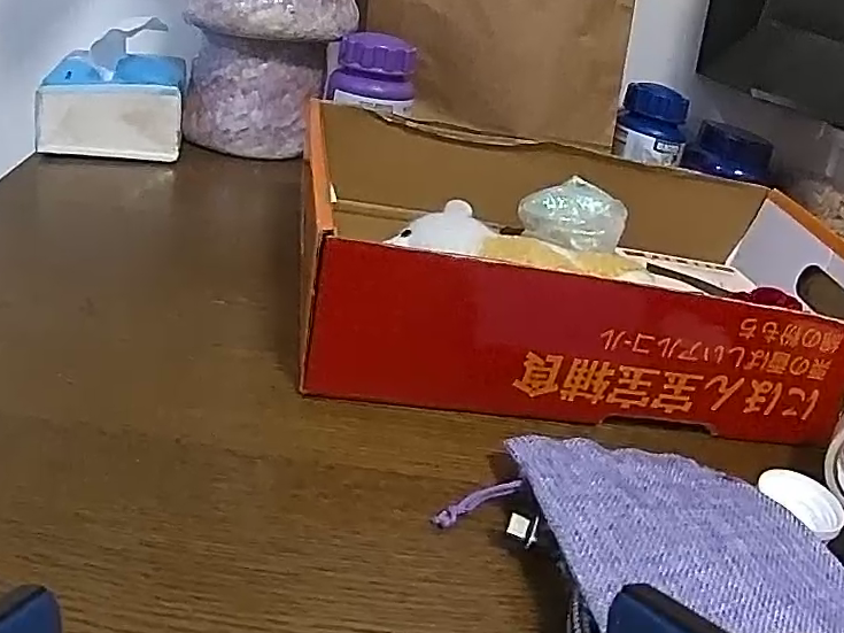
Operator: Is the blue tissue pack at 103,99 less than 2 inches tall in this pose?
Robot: no
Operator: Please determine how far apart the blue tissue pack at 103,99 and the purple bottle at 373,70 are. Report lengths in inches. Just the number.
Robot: 7
